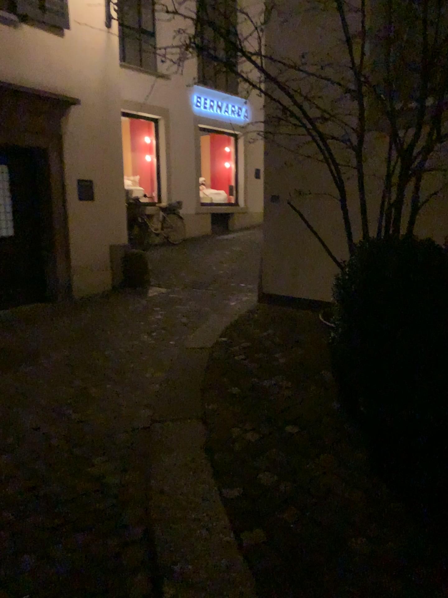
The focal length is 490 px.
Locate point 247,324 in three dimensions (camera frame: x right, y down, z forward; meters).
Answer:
(0.23, 0.30, 4.62)

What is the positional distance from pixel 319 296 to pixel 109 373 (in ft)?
7.48

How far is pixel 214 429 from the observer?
8.57ft

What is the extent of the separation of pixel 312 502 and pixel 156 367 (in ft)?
6.73

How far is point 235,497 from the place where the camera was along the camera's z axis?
2020 mm

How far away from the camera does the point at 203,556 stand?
170 centimetres

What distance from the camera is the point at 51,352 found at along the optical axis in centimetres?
429

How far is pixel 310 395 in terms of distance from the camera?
9.86 feet

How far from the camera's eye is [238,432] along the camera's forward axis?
2564 millimetres

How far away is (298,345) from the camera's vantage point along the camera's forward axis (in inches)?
155

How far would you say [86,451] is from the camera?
8.59 feet

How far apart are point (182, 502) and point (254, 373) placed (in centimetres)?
144

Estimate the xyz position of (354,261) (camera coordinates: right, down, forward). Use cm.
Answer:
(54, -13, 200)

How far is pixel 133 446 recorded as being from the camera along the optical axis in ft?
8.41

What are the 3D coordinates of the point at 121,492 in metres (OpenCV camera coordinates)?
(-0.46, 0.91, 2.24)
